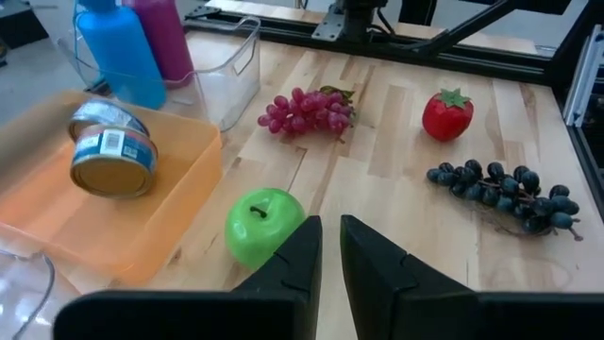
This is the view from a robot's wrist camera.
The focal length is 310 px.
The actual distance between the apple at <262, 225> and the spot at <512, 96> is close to 495 millimetres.
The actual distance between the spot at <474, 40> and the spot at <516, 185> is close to 425 millimetres.
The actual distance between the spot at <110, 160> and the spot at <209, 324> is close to 338 millimetres.
